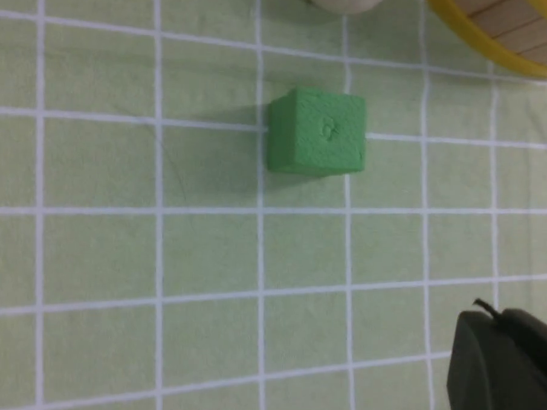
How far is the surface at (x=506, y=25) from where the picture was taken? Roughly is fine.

Close to 0.29 meters.

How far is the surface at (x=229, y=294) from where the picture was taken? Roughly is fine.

Close to 0.25 meters.

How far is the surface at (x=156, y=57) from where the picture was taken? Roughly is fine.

Close to 0.25 meters.

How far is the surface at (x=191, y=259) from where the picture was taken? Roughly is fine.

Close to 0.25 meters.

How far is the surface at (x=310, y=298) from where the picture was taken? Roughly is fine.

Close to 0.27 meters.

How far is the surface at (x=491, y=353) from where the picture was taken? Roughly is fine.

Close to 0.10 meters.

